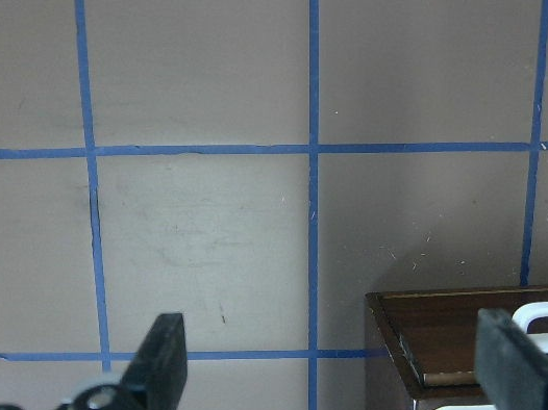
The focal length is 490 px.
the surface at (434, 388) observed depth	14 inches
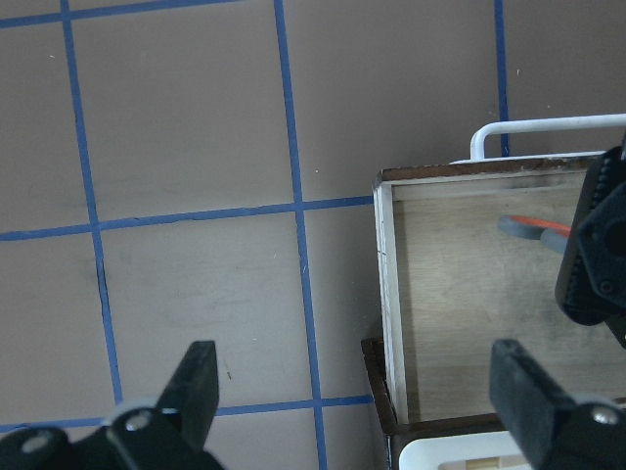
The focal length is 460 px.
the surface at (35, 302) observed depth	21 inches
